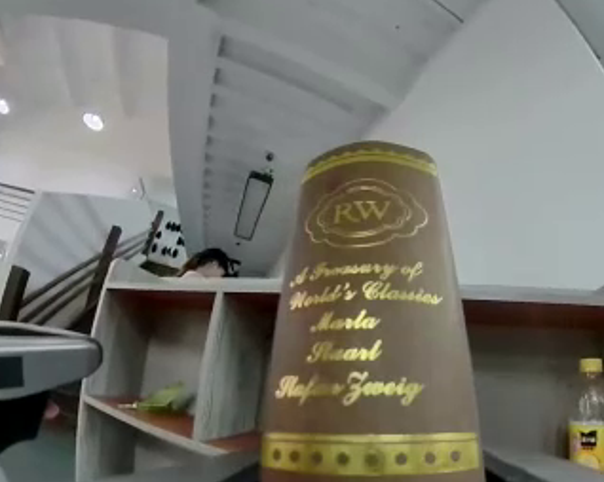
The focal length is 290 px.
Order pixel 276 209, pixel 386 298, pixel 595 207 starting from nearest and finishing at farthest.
pixel 386 298 < pixel 595 207 < pixel 276 209

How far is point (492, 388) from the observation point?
0.29 metres

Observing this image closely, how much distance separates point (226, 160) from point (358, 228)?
287.5cm

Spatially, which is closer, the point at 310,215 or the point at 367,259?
the point at 367,259

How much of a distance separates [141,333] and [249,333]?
0.31 m

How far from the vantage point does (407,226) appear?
3.27 inches

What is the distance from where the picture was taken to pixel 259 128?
233.5 cm

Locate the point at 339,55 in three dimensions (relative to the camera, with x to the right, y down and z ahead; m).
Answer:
(0.153, -1.050, 1.551)

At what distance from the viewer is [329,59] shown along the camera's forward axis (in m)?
1.50

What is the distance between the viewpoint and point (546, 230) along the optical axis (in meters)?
0.45

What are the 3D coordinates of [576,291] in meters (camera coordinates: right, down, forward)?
(0.366, 0.051, 0.268)

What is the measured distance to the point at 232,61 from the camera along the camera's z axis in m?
1.86

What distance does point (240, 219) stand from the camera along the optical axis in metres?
2.96

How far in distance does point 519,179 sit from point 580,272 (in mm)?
307

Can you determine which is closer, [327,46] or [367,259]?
[367,259]

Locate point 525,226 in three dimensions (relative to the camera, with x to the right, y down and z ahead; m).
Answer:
(0.479, -0.054, 0.511)

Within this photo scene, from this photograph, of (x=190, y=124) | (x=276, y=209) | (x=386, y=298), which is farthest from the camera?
(x=276, y=209)

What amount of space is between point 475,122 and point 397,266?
100.5cm

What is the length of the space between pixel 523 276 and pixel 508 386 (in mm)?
288

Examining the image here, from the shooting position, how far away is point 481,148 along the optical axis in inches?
29.63

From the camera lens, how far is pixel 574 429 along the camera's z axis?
0.19 metres

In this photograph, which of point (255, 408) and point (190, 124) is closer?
point (255, 408)

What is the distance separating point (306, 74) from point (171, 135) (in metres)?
1.13
